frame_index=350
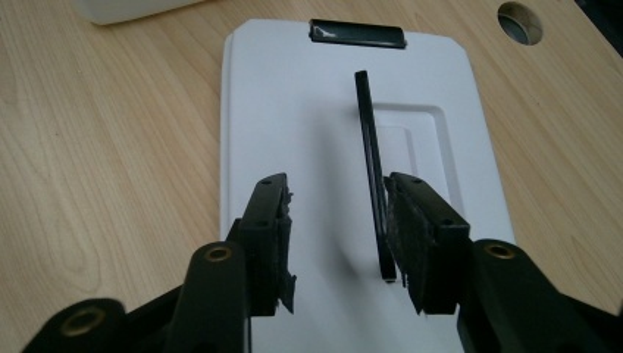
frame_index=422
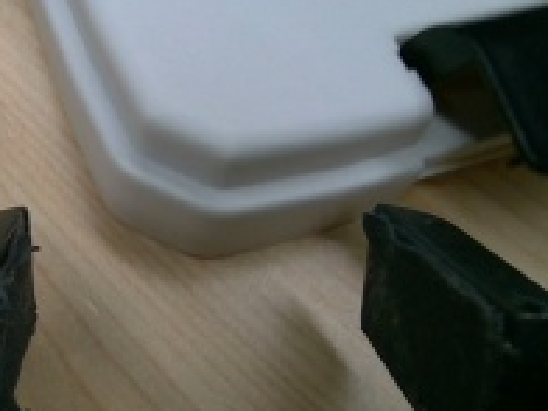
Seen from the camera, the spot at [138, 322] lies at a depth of 11.2 cm.
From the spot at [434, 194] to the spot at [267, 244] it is 4.2 cm.
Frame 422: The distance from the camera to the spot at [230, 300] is 11.9 cm.
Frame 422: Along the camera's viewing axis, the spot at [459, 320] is 7.7 cm out.
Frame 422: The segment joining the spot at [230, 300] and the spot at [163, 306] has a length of 1.3 cm.
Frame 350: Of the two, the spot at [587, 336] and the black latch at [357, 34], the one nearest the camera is the spot at [587, 336].
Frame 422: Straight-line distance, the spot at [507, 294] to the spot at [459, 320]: 0.6 cm.
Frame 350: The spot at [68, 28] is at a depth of 20.6 cm.
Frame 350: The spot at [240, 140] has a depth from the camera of 18.3 cm.
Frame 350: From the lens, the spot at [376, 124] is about 21.0 cm away.
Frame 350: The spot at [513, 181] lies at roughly 24.6 cm from the camera.
